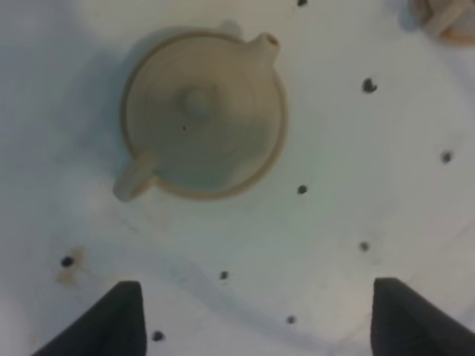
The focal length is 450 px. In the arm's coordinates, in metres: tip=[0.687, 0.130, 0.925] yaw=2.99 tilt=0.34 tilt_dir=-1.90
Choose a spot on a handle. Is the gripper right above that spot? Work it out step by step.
Handle: at (135, 180)
Where the gripper would land: (228, 205)
Error right in the picture ≈ -0.059 m
Error up in the picture ≈ 0.019 m
Picture right, in the arm's axes = (cos(yaw), sin(yaw)) = (cos(2.99), sin(2.99)) = (-0.989, 0.151)
Picture up, in the arm's axes = (-sin(yaw), cos(yaw)) = (-0.151, -0.989)
Move = error right · picture right + error up · picture up = -0.059 · (-0.989, 0.151) + 0.019 · (-0.151, -0.989) = (0.055, -0.028) m
Target = tip + move = (0.687, 0.130) + (0.055, -0.028) = (0.742, 0.102) m
Distance to move = √(0.055² + (-0.028)²) = 0.062 m
Lined up (within 0.02 m)? 0.062 ≥ 0.02, so no
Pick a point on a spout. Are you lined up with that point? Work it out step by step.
Spout: at (269, 43)
Where the gripper would land: (228, 205)
Error right in the picture ≈ 0.026 m
Error up in the picture ≈ 0.105 m
Picture right, in the arm's axes = (cos(yaw), sin(yaw)) = (cos(2.99), sin(2.99)) = (-0.989, 0.151)
Picture up, in the arm's axes = (-sin(yaw), cos(yaw)) = (-0.151, -0.989)
Move = error right · picture right + error up · picture up = 0.026 · (-0.989, 0.151) + 0.105 · (-0.151, -0.989) = (-0.042, -0.100) m
Target = tip + move = (0.687, 0.130) + (-0.042, -0.100) = (0.645, 0.030) m
Distance to move = √((-0.042)² + (-0.100)²) = 0.108 m
Lined up (within 0.02 m)? 0.108 ≥ 0.02, so no
